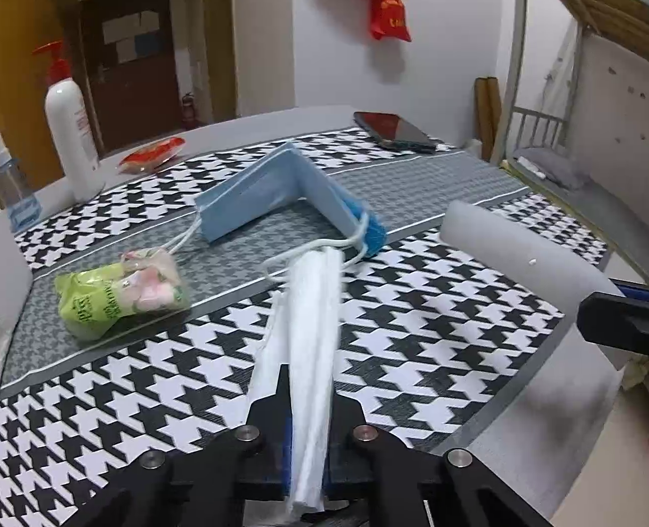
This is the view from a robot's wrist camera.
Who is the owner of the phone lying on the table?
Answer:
The photo does not show who owns the phone, so I cannot tell.
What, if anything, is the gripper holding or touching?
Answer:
The gripper is holding a strip of soft white material that resembles tissue or cloth.
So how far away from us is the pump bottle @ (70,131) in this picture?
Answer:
Around 0.214 metres.
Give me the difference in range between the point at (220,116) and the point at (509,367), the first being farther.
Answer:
Around 2.313 metres deeper.
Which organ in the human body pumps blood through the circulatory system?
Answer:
The heart
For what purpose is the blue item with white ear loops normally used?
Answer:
It is normally worn over the nose and mouth to help limit the spread of germs.
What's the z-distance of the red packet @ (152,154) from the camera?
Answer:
Roughly 0.300 metres.
